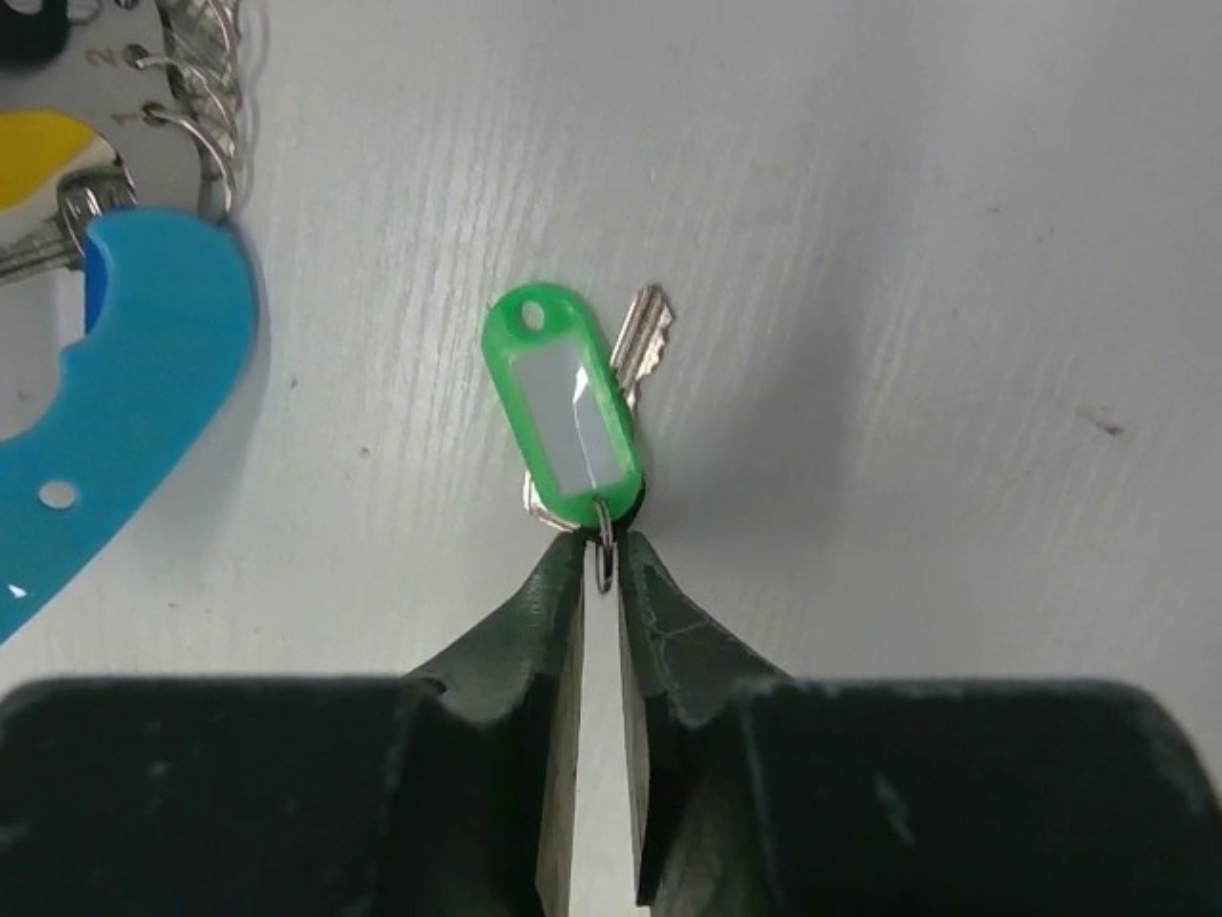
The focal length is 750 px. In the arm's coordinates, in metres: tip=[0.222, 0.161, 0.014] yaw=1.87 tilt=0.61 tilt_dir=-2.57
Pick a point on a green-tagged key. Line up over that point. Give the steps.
Green-tagged key: pixel (566, 405)
Spot straight below the gripper: (603, 542)
Gap right in the picture ≈ -0.007 m
Gap up in the picture ≈ 0.027 m
Picture right, in the arm's axes = (cos(yaw), sin(yaw)) = (cos(1.87), sin(1.87)) = (-0.295, 0.956)
Picture up, in the arm's axes = (-sin(yaw), cos(yaw)) = (-0.956, -0.295)
Move = gap right × picture right + gap up × picture up = -0.007 × (-0.295, 0.956) + 0.027 × (-0.956, -0.295) = (-0.024, -0.015) m
New position = tip + move = (0.222, 0.161) + (-0.024, -0.015) = (0.198, 0.146) m
Distance to move = √((-0.024)² + (-0.015)²) = 0.028 m
Already lined up (within 0.02 m)? 0.028 ≥ 0.02, so no
